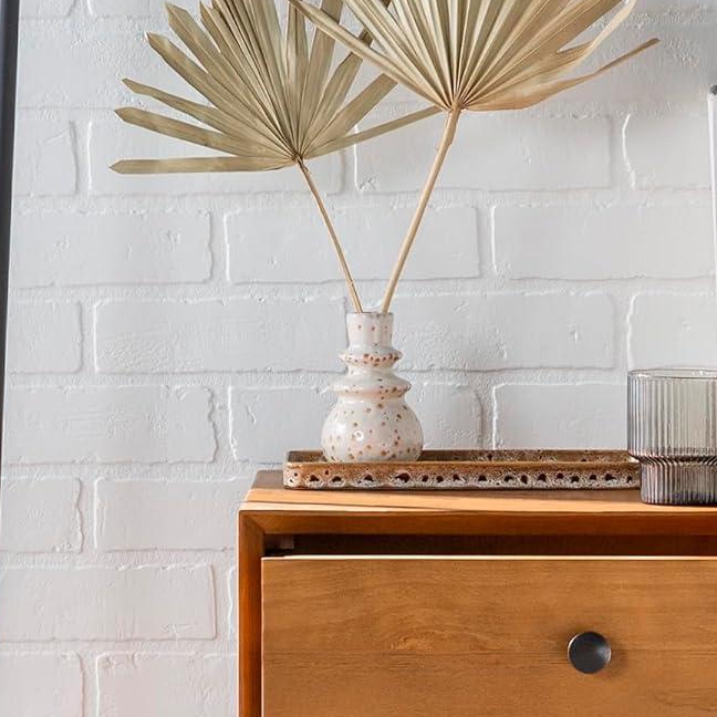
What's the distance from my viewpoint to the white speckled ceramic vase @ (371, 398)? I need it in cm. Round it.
The camera is 223 centimetres from the white speckled ceramic vase @ (371, 398).
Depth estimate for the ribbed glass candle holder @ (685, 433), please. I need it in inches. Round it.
Around 85 inches.
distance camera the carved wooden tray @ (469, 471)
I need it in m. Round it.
2.20 metres or so.
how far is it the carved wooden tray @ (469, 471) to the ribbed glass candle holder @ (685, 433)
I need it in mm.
About 164 millimetres, straight-line.
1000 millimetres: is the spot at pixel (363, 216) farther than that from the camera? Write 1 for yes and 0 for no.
1
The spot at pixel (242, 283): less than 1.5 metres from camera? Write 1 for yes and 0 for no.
0
